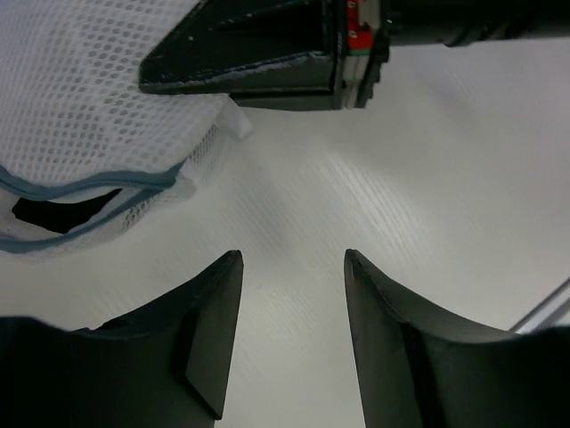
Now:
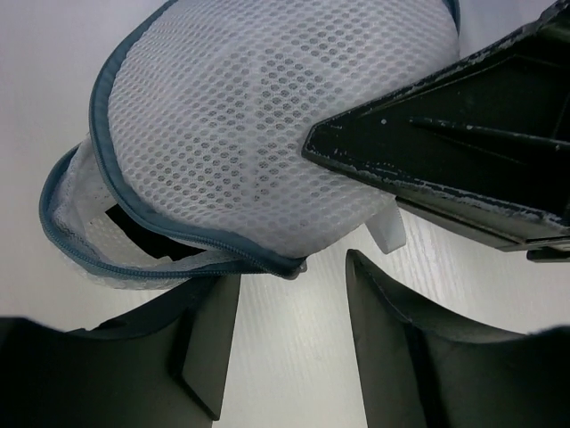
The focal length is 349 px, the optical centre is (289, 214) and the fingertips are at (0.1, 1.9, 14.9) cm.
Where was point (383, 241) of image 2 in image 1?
[236, 135]
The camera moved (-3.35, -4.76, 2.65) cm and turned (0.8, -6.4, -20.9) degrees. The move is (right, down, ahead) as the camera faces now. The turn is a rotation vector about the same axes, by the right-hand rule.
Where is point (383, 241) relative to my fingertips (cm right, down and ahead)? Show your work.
Same point in image 1: (236, 135)
Lens distortion: small
Corrected for the turn = (236, 135) rotated by (-0.8, 6.4, 20.9) degrees = (305, 134)
Parallax in y = 134 - 241 = -107 px
Pixels from centre = 134 - 214 = -80 px
Depth = (focal length * move down - pixels from centre * move ahead) / parallax = (349 * (-4.76) - (-80) * 2.65) / (-107) = (-1661.24 - (-212)) / (-107) = -1449.24 / (-107) = 13.5 cm
Right of the camera = (x - centre x) * depth / focal length = (383 - 289) * 13.5 / 349 = 3.6 cm
Down from the camera = (y - centre y) * depth / focal length = (241 - 214) * 13.5 / 349 = 1.0 cm
Offset = (right, down, depth) - fingertips = (3.6, 1.0, 13.5) - (0.1, 1.9, 14.9) = (3.5, -0.9, -1.4) cm
Between the fingers? maybe
